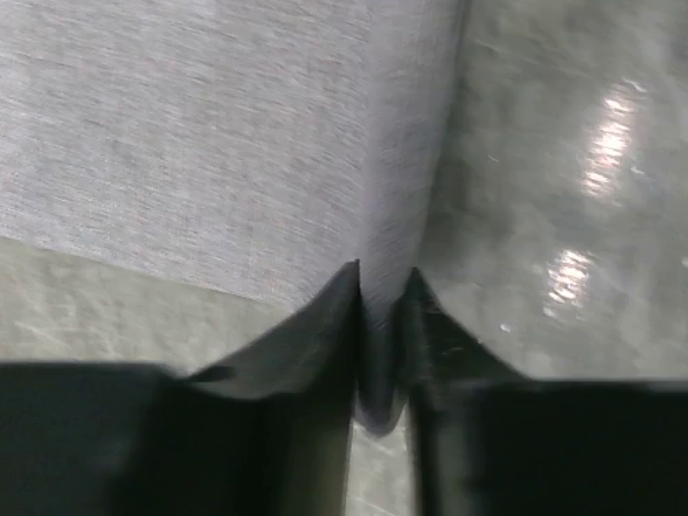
Where does the napkin @ (215,89) sit, left or right, with respect to the gripper?
Left
Given the gripper's current pointing direction, how far ahead of the fingertips is the napkin @ (215,89)?
53mm
